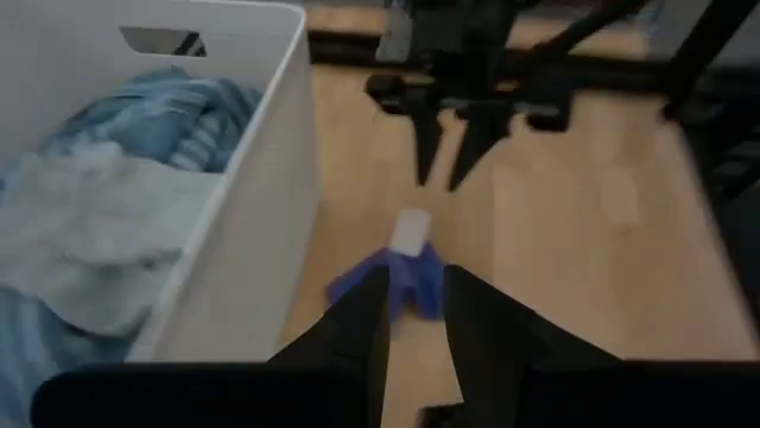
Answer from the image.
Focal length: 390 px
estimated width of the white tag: 1.4 inches
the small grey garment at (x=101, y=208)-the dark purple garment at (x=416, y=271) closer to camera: The small grey garment
